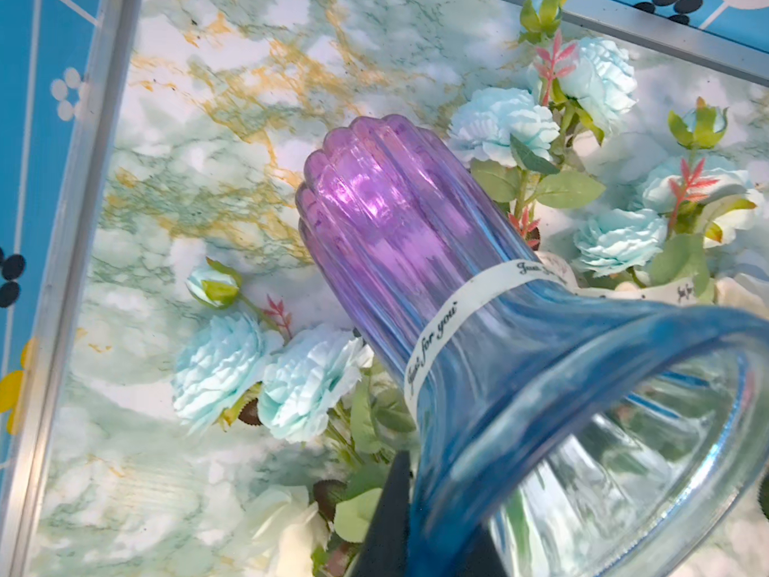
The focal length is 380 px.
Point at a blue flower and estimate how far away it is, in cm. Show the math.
Position in the image: (313, 372)
Edges: (276, 358), (337, 401)
Size in the image = √((337 - 276)² + (401 - 358)²) = 75 px
Actual size ≈ 4.5 cm
Distance from the camera = focal length · actual size / size in the image = 380 · 4.5 / 75 = 22.8 cm
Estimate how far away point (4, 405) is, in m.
0.280
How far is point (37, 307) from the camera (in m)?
0.290
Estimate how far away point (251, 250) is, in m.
0.273
